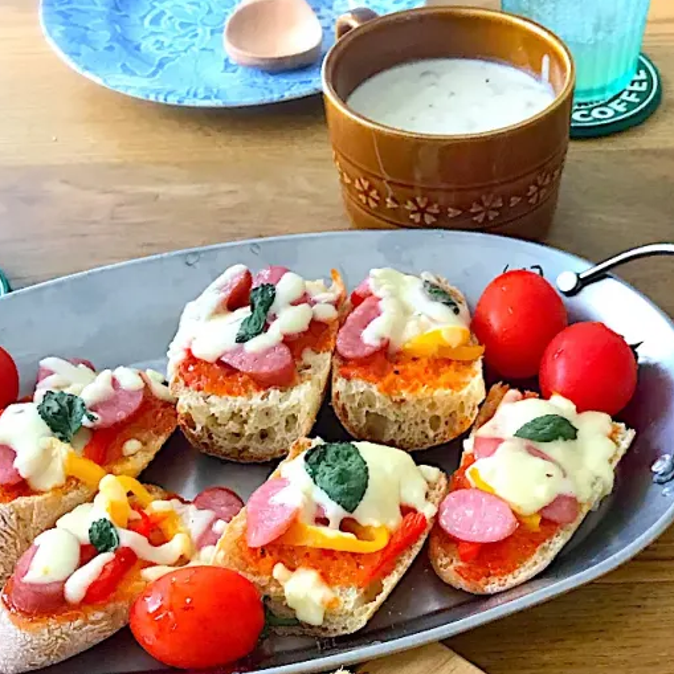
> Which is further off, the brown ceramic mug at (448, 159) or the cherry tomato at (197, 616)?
the brown ceramic mug
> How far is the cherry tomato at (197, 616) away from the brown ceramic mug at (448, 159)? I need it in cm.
21.8 centimeters
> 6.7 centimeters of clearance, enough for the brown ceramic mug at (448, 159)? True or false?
false
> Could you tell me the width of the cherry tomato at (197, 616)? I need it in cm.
3.4 centimeters
